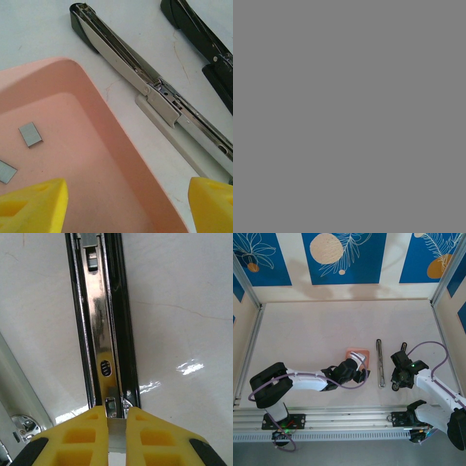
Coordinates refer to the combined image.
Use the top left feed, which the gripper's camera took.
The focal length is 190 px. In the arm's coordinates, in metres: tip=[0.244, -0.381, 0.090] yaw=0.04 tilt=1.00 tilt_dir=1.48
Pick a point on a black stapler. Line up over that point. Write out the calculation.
Black stapler: pixel (226, 77)
Spot straight below the gripper: (110, 204)
Error right in the picture ≈ 0.128 m
Error up in the picture ≈ 0.134 m
Picture right, in the arm's axes = (cos(yaw), sin(yaw)) = (cos(0.04), sin(0.04)) = (0.999, 0.040)
Picture up, in the arm's axes = (-sin(yaw), cos(yaw)) = (-0.040, 0.999)
Move = error right × picture right + error up × picture up = 0.128 × (0.999, 0.040) + 0.134 × (-0.040, 0.999) = (0.123, 0.139) m
Target = tip + move = (0.244, -0.381) + (0.123, 0.139) = (0.367, -0.242) m
Distance to move = √(0.123² + 0.139²) = 0.186 m
Lined up to begin with (within 0.02 m)? 0.186 ≥ 0.02, so no
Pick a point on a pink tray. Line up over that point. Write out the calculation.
Pink tray: pixel (90, 102)
Spot straight below the gripper: (110, 204)
Error right in the picture ≈ -0.023 m
Error up in the picture ≈ 0.080 m
Picture right, in the arm's axes = (cos(yaw), sin(yaw)) = (cos(0.04), sin(0.04)) = (0.999, 0.040)
Picture up, in the arm's axes = (-sin(yaw), cos(yaw)) = (-0.040, 0.999)
Move = error right × picture right + error up × picture up = -0.023 × (0.999, 0.040) + 0.080 × (-0.040, 0.999) = (-0.026, 0.079) m
Target = tip + move = (0.244, -0.381) + (-0.026, 0.079) = (0.218, -0.302) m
Distance to move = √((-0.026)² + 0.079²) = 0.083 m
Lined up to begin with (within 0.02 m)? 0.083 ≥ 0.02, so no
